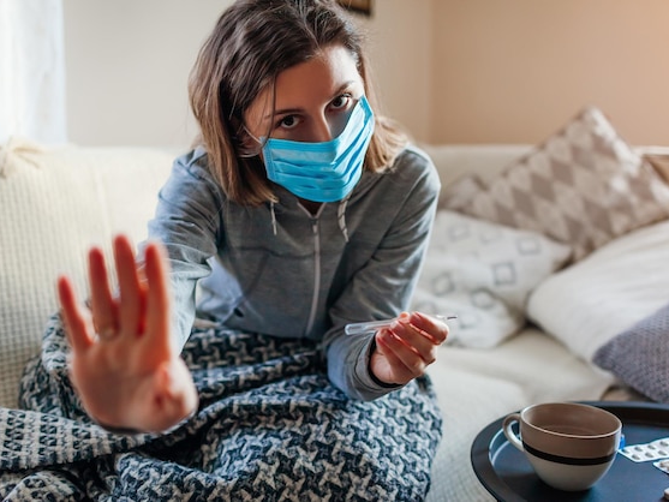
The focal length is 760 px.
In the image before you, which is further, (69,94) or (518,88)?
(518,88)

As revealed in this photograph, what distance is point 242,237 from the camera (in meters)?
1.05

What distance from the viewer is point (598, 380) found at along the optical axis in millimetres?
1409

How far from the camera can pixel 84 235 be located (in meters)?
1.25

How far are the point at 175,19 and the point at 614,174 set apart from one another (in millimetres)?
1068

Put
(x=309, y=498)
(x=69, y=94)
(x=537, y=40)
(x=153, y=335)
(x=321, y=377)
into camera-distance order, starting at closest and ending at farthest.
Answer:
1. (x=153, y=335)
2. (x=309, y=498)
3. (x=321, y=377)
4. (x=69, y=94)
5. (x=537, y=40)

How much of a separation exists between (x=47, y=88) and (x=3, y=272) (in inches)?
17.1

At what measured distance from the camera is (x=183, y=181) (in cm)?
101

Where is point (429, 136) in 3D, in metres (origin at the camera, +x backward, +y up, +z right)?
(-2.63, 0.40, 0.33)

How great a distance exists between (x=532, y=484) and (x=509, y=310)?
88 cm

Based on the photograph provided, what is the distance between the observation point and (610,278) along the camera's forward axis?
1.57m

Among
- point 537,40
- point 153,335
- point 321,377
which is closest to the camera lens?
point 153,335

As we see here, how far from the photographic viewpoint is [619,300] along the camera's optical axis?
1.48 m

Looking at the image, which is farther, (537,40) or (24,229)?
(537,40)

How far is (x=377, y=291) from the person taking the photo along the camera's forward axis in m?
1.09

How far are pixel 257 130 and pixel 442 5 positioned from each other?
177 centimetres

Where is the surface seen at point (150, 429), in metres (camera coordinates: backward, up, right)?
(-0.62, -0.15, -0.15)

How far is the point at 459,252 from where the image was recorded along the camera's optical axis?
1.79m

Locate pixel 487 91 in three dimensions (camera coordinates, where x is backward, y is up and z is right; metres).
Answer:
(-2.44, 0.51, 0.49)

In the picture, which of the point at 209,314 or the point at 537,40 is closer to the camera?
the point at 209,314

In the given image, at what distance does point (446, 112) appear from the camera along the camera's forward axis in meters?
2.56

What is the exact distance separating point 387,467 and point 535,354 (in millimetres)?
720

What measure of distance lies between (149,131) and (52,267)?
0.62 meters
